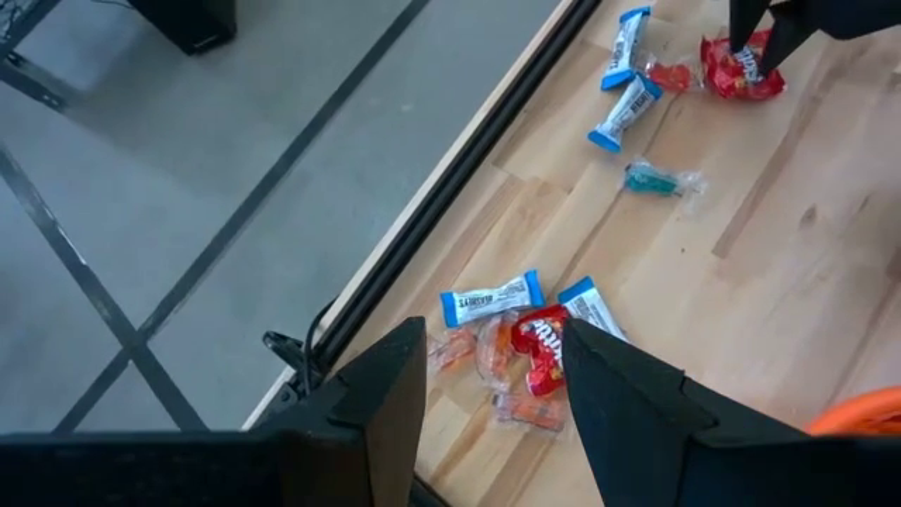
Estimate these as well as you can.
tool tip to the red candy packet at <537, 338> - 10.9 in
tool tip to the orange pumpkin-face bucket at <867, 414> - 8.8 in
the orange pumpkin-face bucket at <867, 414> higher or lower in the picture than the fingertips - lower
